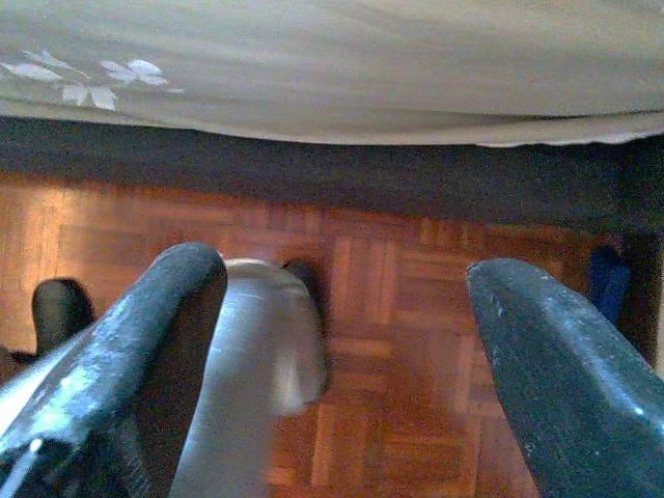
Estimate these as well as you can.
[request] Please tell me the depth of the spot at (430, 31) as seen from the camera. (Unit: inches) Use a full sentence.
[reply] From where the picture was taken, the spot at (430, 31) is about 8.9 inches away.
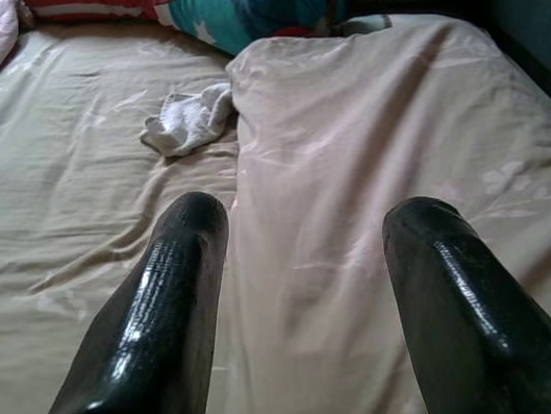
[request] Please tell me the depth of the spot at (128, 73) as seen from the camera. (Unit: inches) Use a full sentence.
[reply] From where the picture was taken, the spot at (128, 73) is about 32.8 inches away.
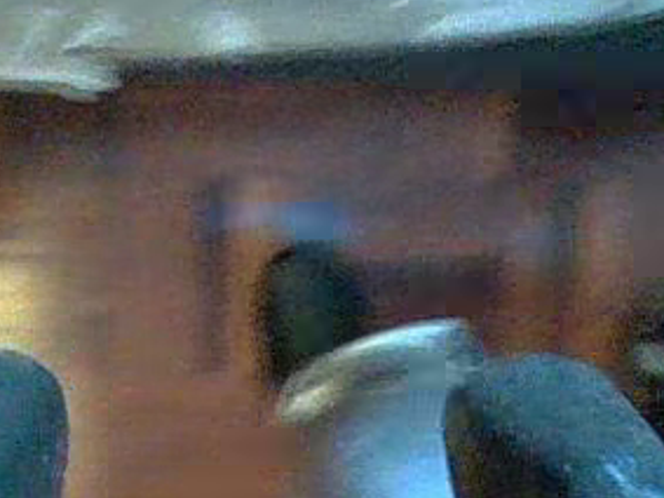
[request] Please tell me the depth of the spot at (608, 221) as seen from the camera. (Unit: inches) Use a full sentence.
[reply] From where the picture was taken, the spot at (608, 221) is about 26.3 inches away.
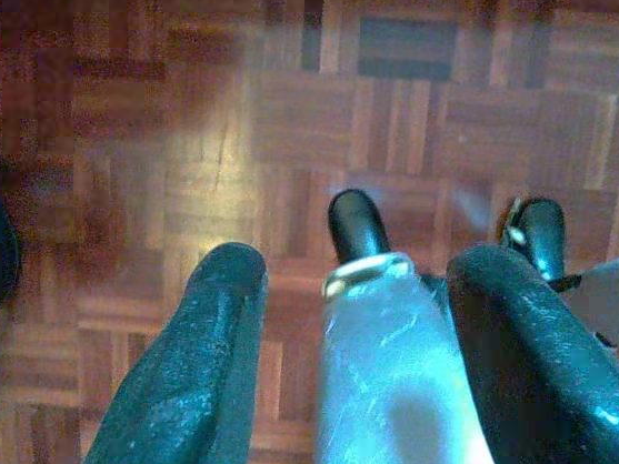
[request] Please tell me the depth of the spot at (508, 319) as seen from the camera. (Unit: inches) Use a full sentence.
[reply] From where the picture was taken, the spot at (508, 319) is about 2.8 inches away.
